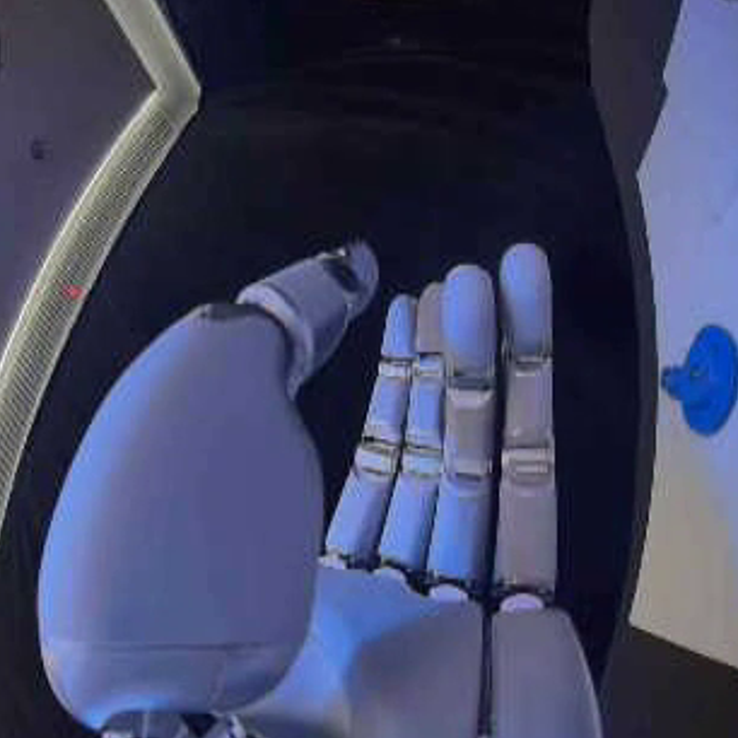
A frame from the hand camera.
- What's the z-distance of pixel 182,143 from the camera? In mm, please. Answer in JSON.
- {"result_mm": 1156}
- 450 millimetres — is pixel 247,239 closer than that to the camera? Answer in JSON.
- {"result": false}
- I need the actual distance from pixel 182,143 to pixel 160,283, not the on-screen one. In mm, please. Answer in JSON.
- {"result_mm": 632}
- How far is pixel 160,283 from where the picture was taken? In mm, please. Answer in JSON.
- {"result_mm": 921}
